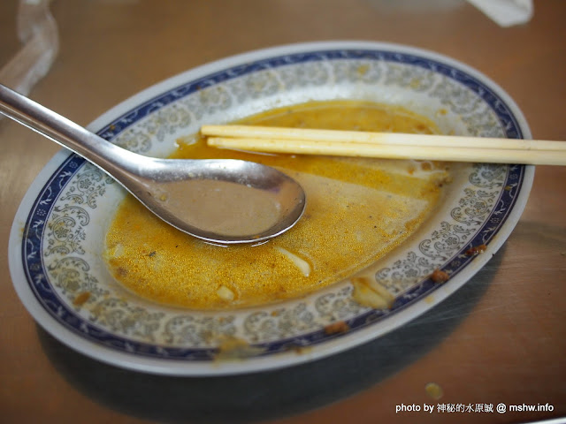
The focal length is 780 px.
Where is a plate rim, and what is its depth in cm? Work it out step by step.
Position in the image: (281, 359)
Edge pixels: (19, 295), (529, 136)
Size in the image = sqrt((529 - 19)**2 + (295 - 136)**2) = 534 px
True size ~ 21.6 cm
Depth = focal length * true size / size in the image = 780 * 21.6 / 534 = 31.6 cm
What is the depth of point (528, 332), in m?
0.340
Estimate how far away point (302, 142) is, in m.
0.407
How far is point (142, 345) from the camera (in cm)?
30.2
